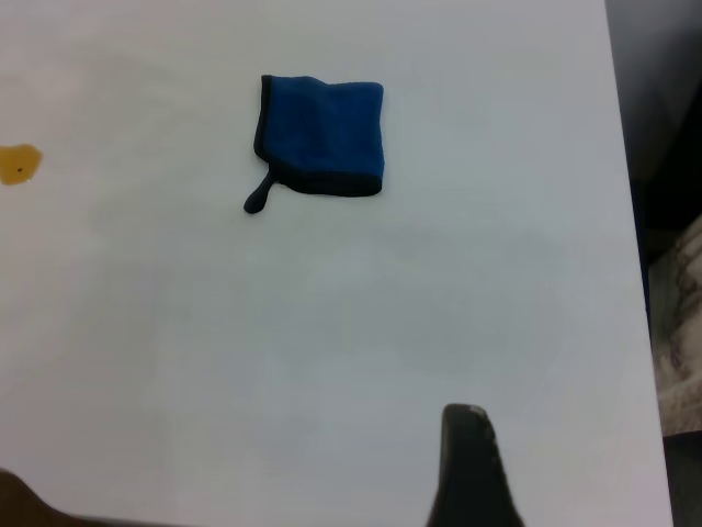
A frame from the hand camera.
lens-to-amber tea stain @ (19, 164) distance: 58.1 centimeters
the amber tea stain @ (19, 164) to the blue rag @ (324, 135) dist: 26.4 centimeters
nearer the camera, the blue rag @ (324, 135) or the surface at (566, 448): the surface at (566, 448)
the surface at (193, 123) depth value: 60.2 centimeters
